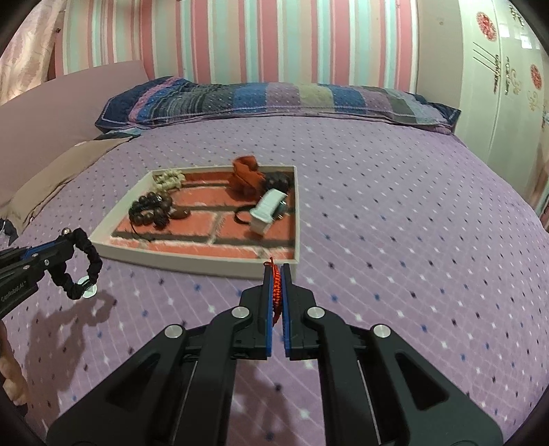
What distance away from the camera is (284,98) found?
2.925 ft

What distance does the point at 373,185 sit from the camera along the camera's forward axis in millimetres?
412

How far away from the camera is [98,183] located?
476 mm

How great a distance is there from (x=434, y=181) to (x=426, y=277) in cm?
34.3

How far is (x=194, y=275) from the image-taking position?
24.9 cm

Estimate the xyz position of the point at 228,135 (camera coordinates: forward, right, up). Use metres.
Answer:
(0.691, -0.159, 0.306)

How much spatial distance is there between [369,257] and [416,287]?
0.259 ft

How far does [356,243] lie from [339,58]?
1.56 m

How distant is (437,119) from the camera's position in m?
0.85

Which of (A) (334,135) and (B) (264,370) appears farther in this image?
(A) (334,135)

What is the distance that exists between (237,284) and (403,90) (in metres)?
1.84

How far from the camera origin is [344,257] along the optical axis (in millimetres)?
270

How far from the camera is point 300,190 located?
399 millimetres

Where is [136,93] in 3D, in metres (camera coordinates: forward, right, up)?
(1.012, -0.922, 0.859)

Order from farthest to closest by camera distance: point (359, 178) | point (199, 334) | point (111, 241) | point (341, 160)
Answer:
point (341, 160)
point (359, 178)
point (111, 241)
point (199, 334)

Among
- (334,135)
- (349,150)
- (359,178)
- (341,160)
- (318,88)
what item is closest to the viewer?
(359,178)

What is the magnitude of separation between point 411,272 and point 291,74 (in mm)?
1577

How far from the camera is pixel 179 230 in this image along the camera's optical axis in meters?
0.32

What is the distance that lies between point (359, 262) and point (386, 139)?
0.65m

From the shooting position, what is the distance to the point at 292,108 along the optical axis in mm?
897

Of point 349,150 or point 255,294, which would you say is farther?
point 349,150

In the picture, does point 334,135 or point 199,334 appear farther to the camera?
point 334,135

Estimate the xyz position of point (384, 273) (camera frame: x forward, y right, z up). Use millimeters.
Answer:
(245, 142, -66)
